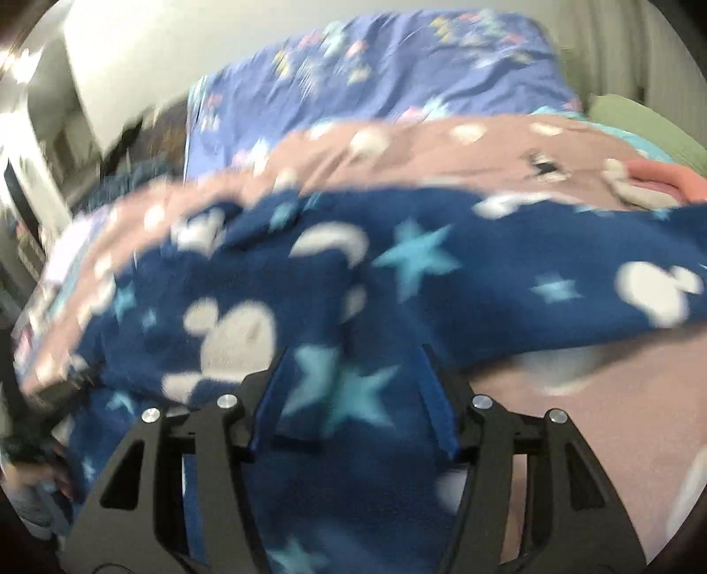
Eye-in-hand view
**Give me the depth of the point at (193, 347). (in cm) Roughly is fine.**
Roughly 18 cm

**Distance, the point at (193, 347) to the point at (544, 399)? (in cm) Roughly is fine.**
Roughly 23 cm

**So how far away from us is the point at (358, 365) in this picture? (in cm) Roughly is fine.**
Roughly 15 cm

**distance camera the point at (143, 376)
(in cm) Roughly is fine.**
Roughly 17 cm

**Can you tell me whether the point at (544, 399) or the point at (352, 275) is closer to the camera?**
The point at (544, 399)

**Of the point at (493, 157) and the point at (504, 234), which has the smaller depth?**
The point at (504, 234)

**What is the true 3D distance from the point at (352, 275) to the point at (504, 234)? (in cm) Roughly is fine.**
Roughly 11 cm

